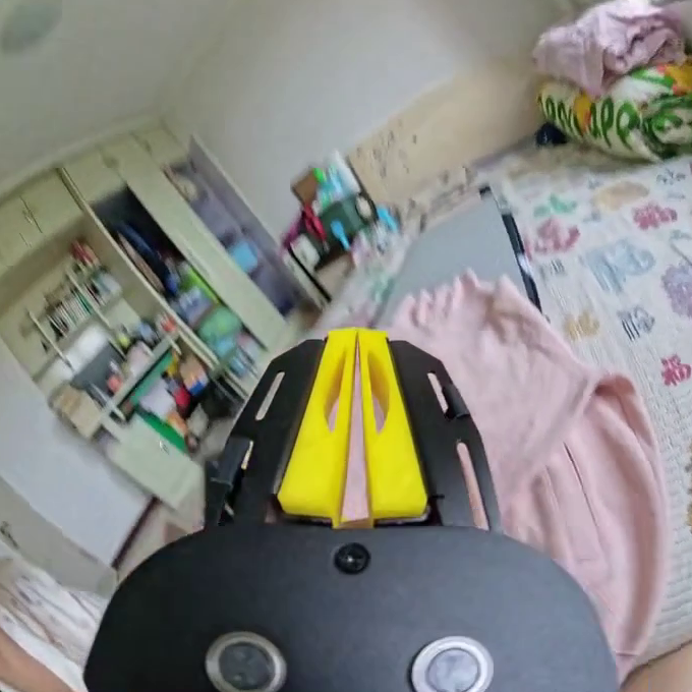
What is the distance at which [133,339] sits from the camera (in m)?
2.88

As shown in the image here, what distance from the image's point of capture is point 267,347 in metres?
3.55

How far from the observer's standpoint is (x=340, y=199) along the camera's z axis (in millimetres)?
2558

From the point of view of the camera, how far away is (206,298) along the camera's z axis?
3160 mm

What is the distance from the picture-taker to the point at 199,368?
3.06 metres

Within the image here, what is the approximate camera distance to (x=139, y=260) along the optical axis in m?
2.65

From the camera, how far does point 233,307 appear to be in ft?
10.81

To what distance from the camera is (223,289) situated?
10.613ft

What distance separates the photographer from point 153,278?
2.74 m
